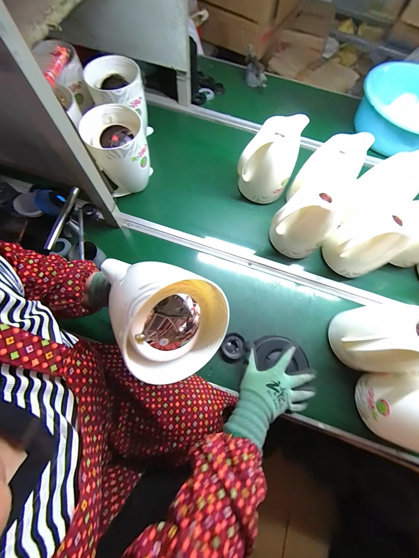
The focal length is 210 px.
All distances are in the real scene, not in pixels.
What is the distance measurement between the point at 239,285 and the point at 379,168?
1.612 ft

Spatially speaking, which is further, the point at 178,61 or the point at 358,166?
the point at 178,61

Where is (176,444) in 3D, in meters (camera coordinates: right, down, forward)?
(-0.061, 0.308, 0.392)

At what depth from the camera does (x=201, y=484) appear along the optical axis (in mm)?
277

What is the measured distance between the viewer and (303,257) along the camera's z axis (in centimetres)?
65.8

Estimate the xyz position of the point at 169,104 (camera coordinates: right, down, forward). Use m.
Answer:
(-0.151, -0.664, 0.801)

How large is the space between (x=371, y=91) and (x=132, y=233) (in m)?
1.055

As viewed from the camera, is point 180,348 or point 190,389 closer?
point 180,348

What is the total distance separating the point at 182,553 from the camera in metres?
0.215

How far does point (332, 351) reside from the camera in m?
0.571

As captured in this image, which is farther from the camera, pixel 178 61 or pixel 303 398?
pixel 178 61

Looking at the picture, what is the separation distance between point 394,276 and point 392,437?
1.597 ft

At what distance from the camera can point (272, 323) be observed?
23.49 inches

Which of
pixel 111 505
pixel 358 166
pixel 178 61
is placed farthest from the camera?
pixel 178 61

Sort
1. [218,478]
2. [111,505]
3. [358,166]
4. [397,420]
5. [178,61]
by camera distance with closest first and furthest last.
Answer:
[218,478], [111,505], [397,420], [358,166], [178,61]

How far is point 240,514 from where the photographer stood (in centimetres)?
25.8

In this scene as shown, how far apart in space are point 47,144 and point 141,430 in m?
0.609

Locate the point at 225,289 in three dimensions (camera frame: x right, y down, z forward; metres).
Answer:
(0.047, 0.032, 0.626)

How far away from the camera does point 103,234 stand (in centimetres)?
65.1

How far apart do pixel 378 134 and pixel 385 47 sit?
190.1 cm

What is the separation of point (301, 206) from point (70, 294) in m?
0.513

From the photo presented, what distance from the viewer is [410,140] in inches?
29.61

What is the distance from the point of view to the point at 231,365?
0.544 m
